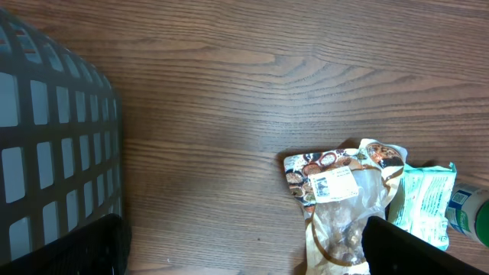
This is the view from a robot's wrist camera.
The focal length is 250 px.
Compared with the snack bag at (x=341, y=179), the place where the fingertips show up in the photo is lower.
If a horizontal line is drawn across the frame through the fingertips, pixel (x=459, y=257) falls below it.
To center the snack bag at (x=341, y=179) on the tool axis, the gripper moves 112 mm to the right and 98 mm down.
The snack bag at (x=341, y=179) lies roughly 223 mm from the fingertips.
